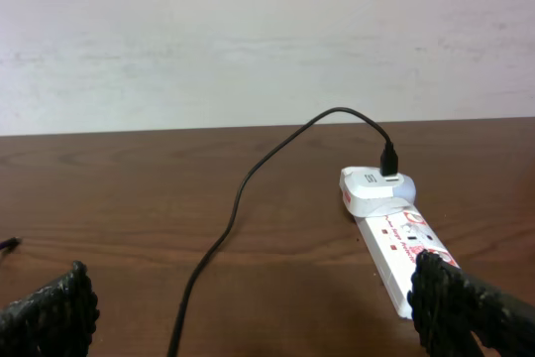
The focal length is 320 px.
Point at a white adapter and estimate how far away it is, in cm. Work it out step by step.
Position in the image: (378, 196)
Endpoints: (367, 248), (423, 220)
Apparent size = √((423 - 367)² + (248 - 220)²) = 63 px
Physical size ≈ 6.3 cm
Distance = focal length × physical size / apparent size = 320 × 6.3 / 63 = 32.0 cm
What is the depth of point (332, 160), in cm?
49.2
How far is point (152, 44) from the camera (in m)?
0.55
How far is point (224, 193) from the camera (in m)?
0.43
